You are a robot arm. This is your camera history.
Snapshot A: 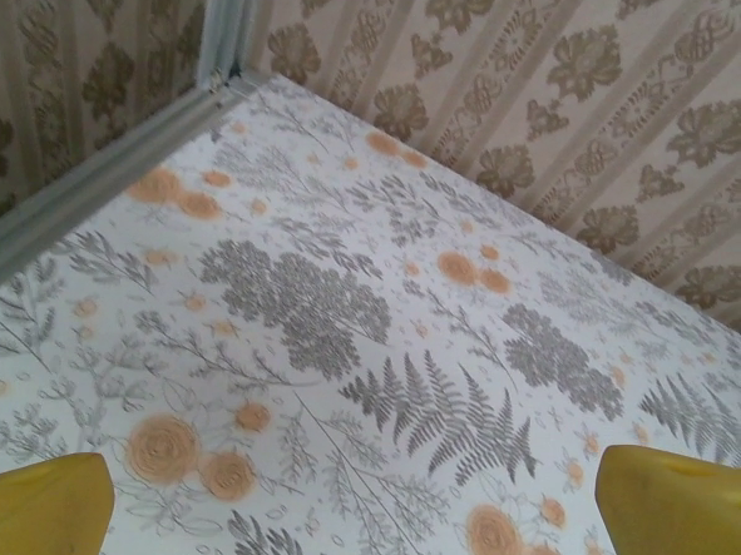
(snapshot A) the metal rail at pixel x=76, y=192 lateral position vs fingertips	Left by 213 mm.
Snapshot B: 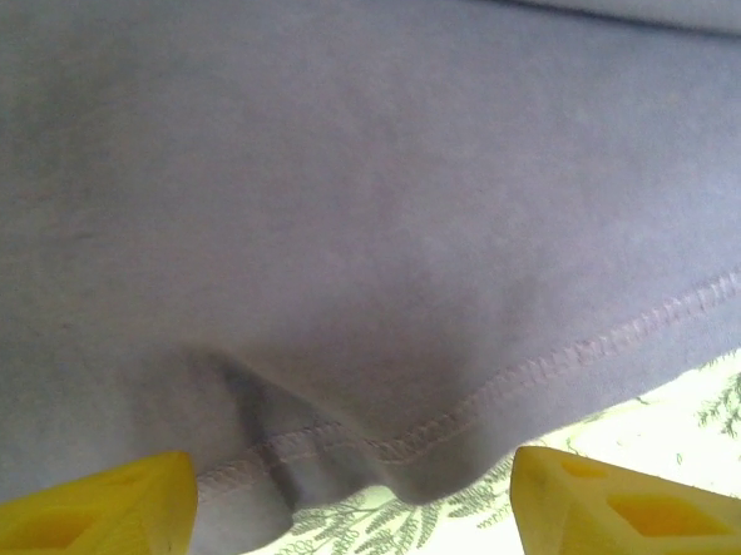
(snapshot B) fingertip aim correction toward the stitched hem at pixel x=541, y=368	Right by 47 mm and up by 3 mm.
